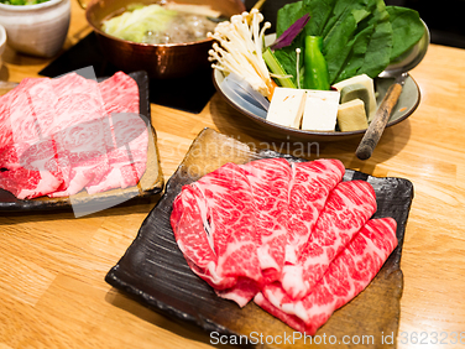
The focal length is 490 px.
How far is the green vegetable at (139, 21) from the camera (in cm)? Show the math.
Opposite edges: (103, 20), (167, 28)
True span: about 8.8 cm
Span in pixels = sqrt((167 - 103)^2 + (28 - 20)^2) = 64 px
Depth = focal length * true span / span in pixels = 490 * 8.8 / 64 = 67.4 cm
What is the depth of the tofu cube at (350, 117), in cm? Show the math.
Opposite edges: (352, 99), (352, 131)
True span: about 3.2 cm
Span in pixels = 131 - 99 = 32 px
Depth = focal length * true span / span in pixels = 490 * 3.2 / 32 = 49.0 cm
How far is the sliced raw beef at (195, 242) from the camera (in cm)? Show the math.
Opposite edges: (184, 186), (215, 287)
True span: about 9.1 cm
Span in pixels = sqrt((215 - 184)^2 + (287 - 186)^2) = 106 px
Depth = focal length * true span / span in pixels = 490 * 9.1 / 106 = 42.1 cm
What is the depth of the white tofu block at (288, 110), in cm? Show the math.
Opposite edges: (290, 88), (282, 125)
True span: about 4.0 cm
Span in pixels = sqrt((290 - 282)^2 + (125 - 88)^2) = 38 px
Depth = focal length * true span / span in pixels = 490 * 4.0 / 38 = 51.6 cm
